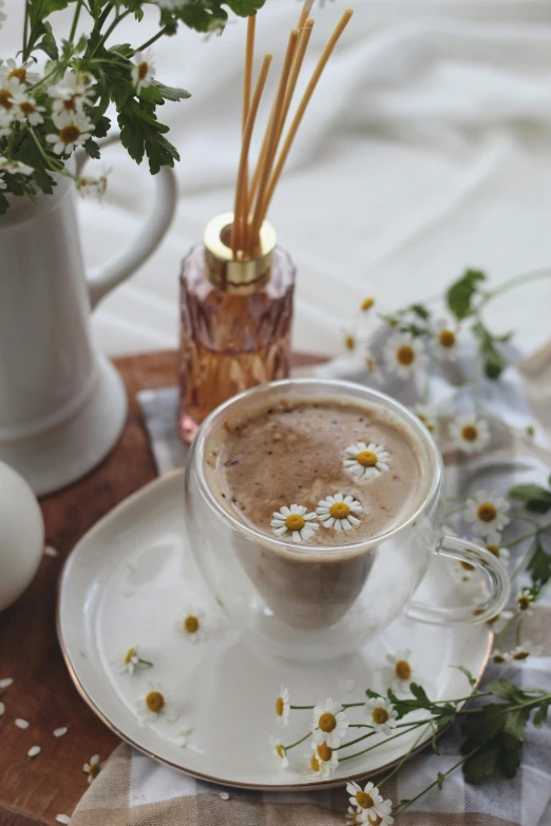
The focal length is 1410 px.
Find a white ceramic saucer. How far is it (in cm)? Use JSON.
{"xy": [222, 665], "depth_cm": 62.0}
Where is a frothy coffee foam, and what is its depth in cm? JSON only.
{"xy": [312, 465], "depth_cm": 59.0}
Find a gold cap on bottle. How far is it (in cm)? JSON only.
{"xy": [231, 264], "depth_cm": 65.3}
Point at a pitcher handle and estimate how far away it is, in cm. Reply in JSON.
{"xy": [143, 237], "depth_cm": 69.7}
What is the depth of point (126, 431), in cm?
72.7
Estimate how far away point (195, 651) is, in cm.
62.5
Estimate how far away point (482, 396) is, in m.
0.754
